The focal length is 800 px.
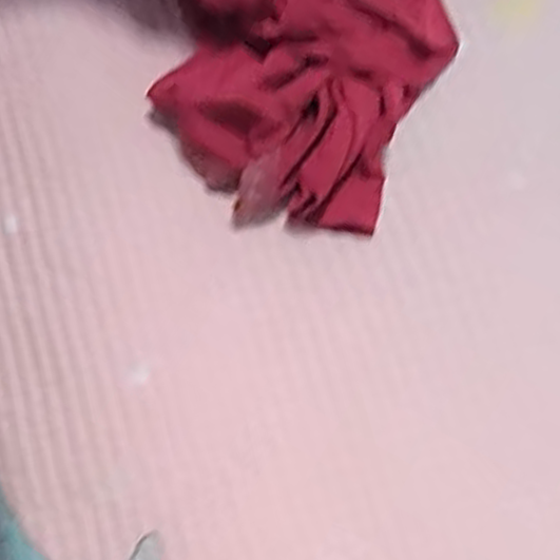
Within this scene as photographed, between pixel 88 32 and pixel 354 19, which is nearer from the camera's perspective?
pixel 354 19

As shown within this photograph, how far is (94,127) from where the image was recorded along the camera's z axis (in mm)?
490

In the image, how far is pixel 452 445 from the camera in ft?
1.465

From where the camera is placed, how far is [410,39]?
474mm

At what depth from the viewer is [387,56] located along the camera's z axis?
0.466 meters

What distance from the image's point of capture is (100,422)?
17.34 inches

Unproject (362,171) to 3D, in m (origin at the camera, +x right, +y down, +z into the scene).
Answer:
(0.048, -0.064, 0.473)

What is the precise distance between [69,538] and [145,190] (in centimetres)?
20.2

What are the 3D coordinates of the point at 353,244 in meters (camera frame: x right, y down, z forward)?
(0.044, -0.021, 0.477)

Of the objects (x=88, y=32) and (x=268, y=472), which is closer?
(x=268, y=472)

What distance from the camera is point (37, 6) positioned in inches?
20.14

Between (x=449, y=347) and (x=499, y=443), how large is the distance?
60 mm

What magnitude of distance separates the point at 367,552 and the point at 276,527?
2.00 inches

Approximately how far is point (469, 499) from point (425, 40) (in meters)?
0.267

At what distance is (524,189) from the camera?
1.593 feet

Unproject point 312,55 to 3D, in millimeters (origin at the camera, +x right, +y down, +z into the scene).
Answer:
(18, -127, 456)

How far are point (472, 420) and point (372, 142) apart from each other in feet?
0.554

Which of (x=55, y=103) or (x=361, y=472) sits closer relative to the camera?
(x=361, y=472)

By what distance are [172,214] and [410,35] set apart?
17.6 centimetres

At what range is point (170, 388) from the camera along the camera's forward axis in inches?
17.72

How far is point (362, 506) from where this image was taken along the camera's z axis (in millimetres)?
441
